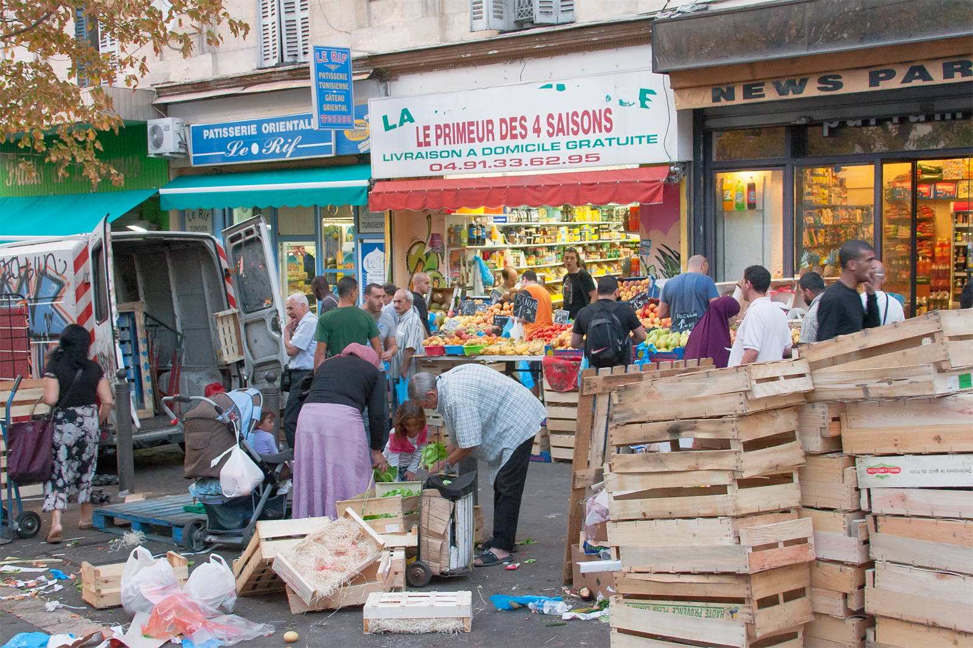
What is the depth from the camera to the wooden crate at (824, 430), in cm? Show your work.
Edge pixels: (820, 401), (820, 453)
Physical span across the view ≈ 26.2 cm
Span in the image = 453 − 401 = 52 px
Focal length ≈ 940 px
Distance from the camera = focal length × physical span ÷ span in the image = 940 × 26.2 ÷ 52 = 473.6 cm
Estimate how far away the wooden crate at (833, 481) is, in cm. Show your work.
Edge pixels: (799, 482), (857, 482)
Physical span across the view ≈ 29.5 cm
Span in the image = 857 − 799 = 58 px
Distance from the camera = focal length × physical span ÷ span in the image = 940 × 29.5 ÷ 58 = 478.1 cm
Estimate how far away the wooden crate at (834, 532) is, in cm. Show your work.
Edge pixels: (800, 515), (864, 515)
Physical span across the view ≈ 32.3 cm
Span in the image = 864 − 800 = 64 px
Distance from the camera = focal length × physical span ÷ span in the image = 940 × 32.3 ÷ 64 = 474.4 cm
